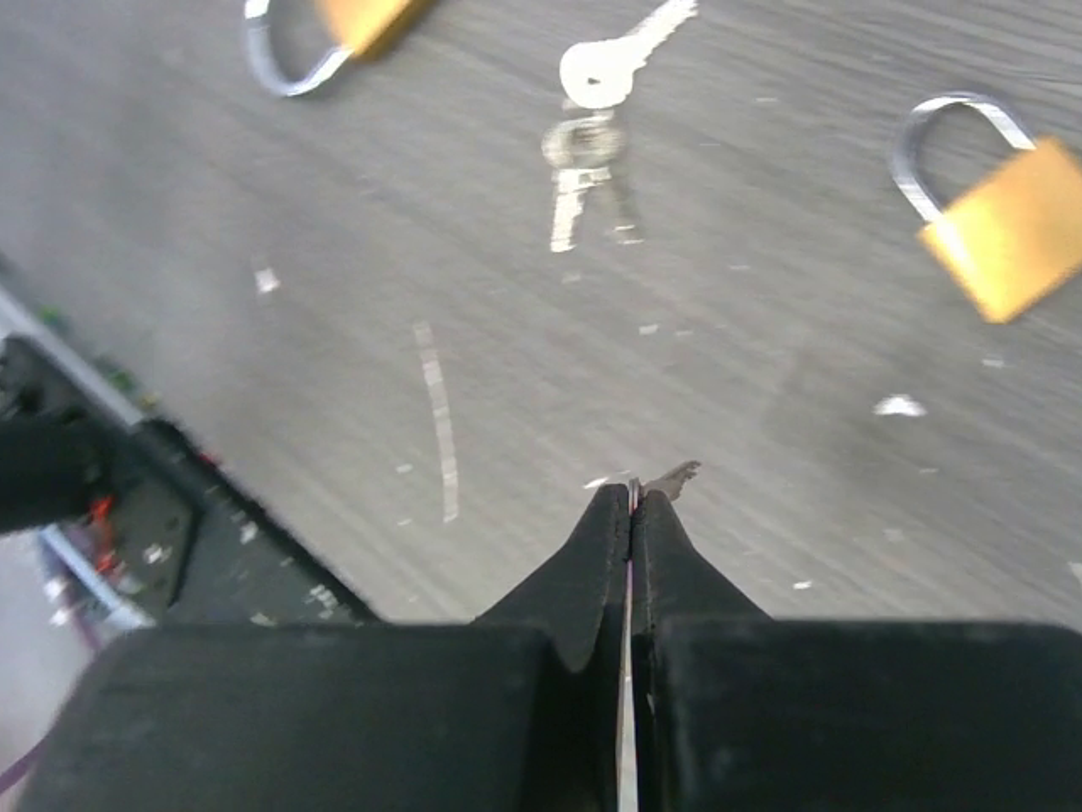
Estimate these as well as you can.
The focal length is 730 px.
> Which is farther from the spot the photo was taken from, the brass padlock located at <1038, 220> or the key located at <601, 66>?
The key.
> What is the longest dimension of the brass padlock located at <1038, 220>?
Roughly 5.9 centimeters.
